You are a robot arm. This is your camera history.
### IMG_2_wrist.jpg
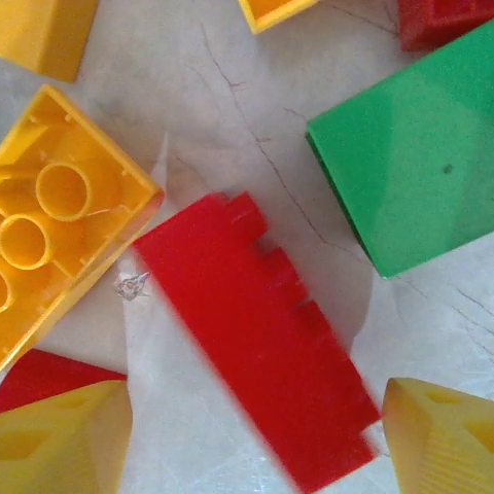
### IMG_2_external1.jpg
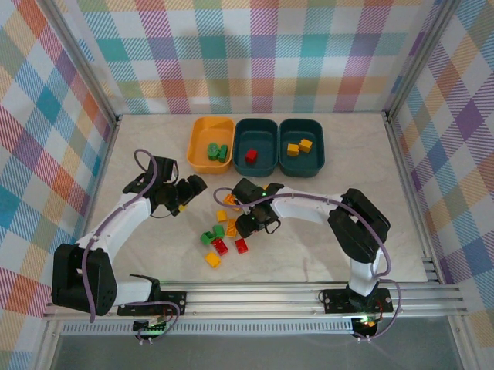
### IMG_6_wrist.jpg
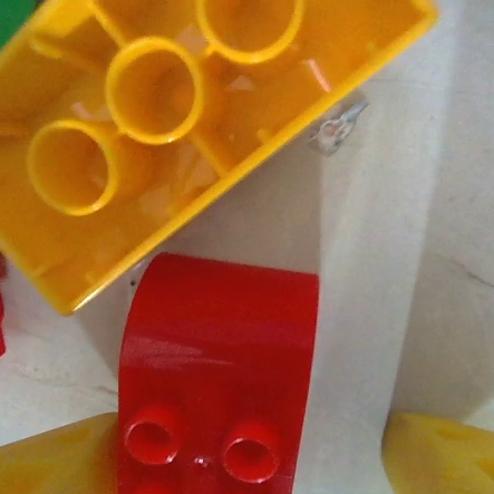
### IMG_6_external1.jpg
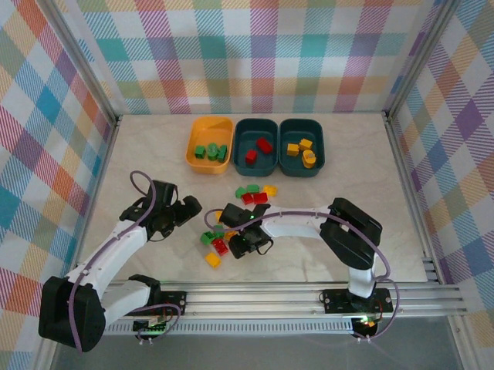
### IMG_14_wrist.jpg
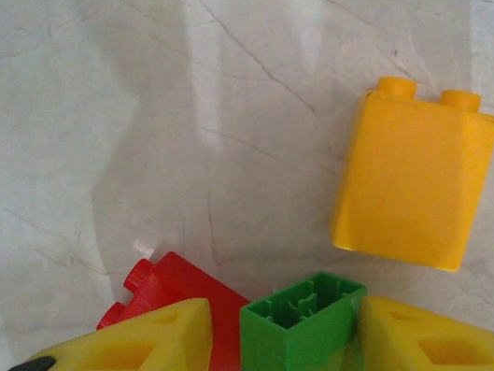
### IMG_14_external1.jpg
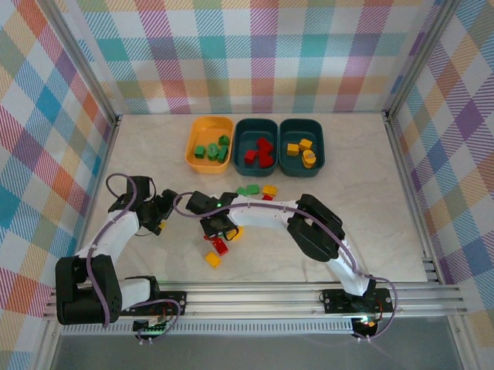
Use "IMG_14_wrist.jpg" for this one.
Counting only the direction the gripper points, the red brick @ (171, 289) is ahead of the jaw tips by 0.009 metres.
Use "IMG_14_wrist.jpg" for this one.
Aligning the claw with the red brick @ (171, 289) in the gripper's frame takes 0.031 metres left and 0.001 metres up.
